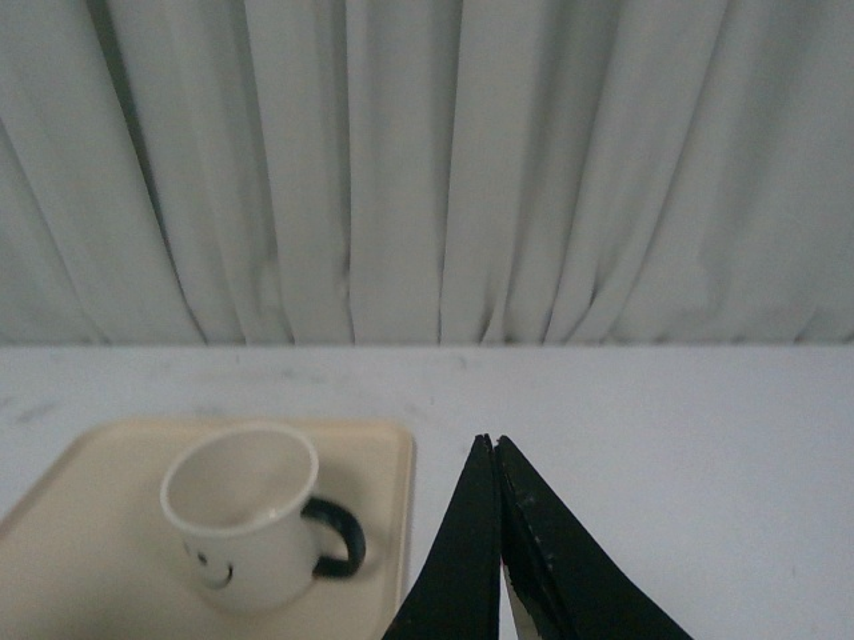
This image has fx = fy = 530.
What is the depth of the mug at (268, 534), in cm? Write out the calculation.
Actual span ≈ 12.0 cm
Edges: (220, 432), (297, 593)
Span in pixels = sqrt((297 - 220)^2 + (593 - 432)^2) = 178 px
Depth = focal length * actual span / span in pixels = 530 * 12.0 / 178 = 35.7 cm
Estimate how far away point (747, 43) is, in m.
0.436
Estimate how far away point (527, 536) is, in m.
0.072
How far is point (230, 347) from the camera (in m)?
0.647
